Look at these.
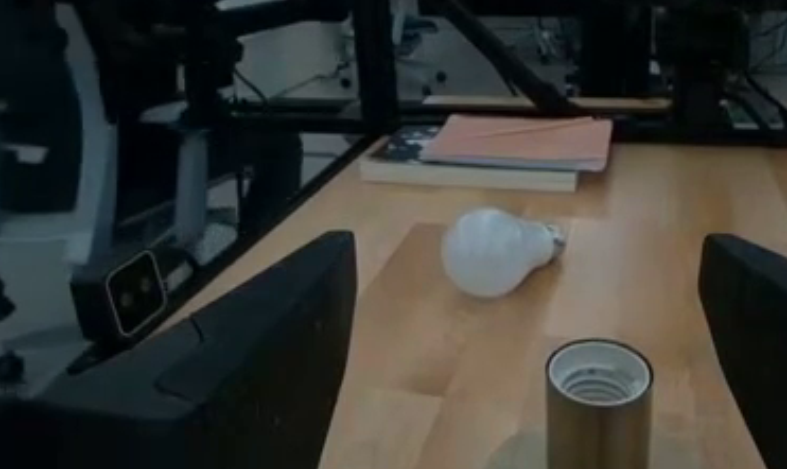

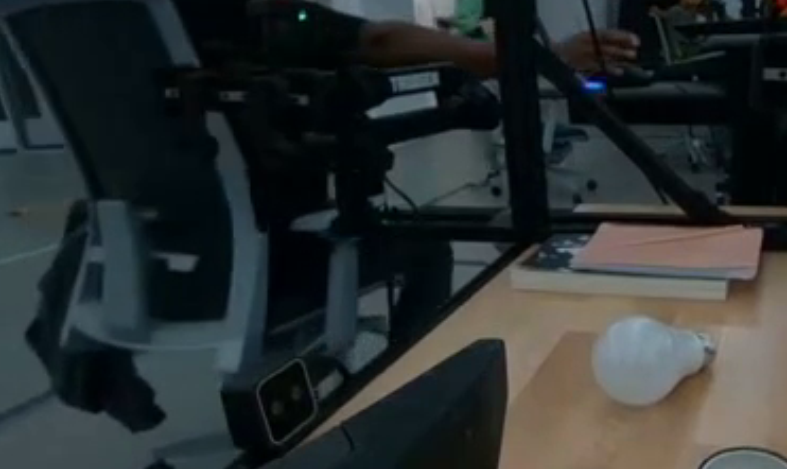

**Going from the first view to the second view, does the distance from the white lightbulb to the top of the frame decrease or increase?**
increase

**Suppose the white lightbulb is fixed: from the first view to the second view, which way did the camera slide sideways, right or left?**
left

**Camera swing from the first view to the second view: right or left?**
left

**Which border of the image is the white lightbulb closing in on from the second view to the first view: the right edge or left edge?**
left edge

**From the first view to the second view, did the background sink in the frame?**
yes

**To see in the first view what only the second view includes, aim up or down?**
up

